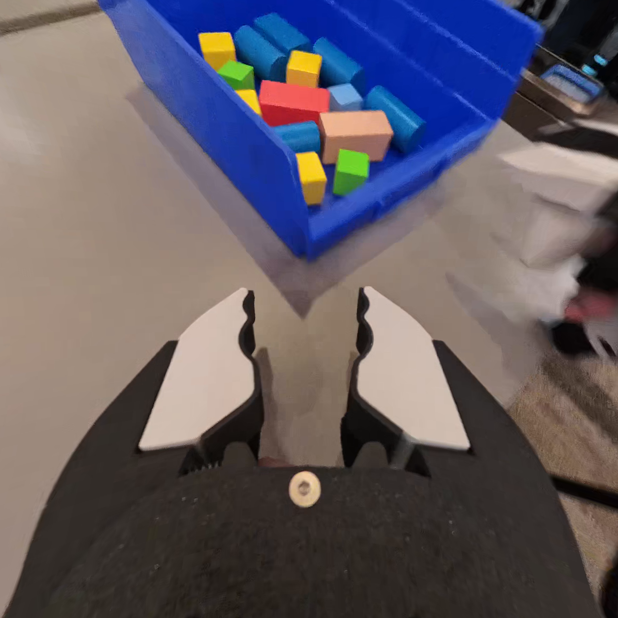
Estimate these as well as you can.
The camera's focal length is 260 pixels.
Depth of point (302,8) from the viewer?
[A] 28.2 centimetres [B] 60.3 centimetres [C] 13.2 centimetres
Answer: A
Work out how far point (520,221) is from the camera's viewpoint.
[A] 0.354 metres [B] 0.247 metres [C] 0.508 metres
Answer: B
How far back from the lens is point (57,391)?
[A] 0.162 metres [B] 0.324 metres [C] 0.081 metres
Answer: A
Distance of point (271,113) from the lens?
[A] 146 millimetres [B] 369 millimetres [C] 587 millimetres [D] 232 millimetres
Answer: D
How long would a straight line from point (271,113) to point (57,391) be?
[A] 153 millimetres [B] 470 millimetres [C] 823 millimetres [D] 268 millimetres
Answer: D
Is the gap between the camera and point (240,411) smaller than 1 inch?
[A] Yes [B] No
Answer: B
